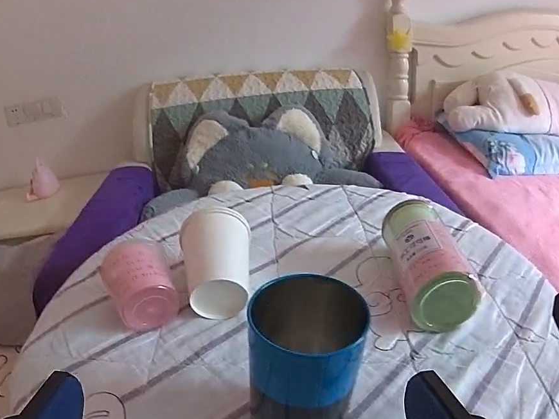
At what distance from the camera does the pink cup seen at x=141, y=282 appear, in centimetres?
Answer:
33.1 cm from the camera.
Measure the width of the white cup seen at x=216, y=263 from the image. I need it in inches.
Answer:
About 2.4 in.
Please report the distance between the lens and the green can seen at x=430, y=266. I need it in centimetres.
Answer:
The camera is 29.8 cm from the green can seen at x=430, y=266.
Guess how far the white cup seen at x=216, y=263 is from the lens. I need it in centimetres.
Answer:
The white cup seen at x=216, y=263 sits about 34.5 cm away.
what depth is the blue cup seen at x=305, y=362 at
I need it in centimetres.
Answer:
Depth: 18.0 cm.
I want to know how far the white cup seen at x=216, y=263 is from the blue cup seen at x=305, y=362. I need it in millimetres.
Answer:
The distance is about 178 mm.
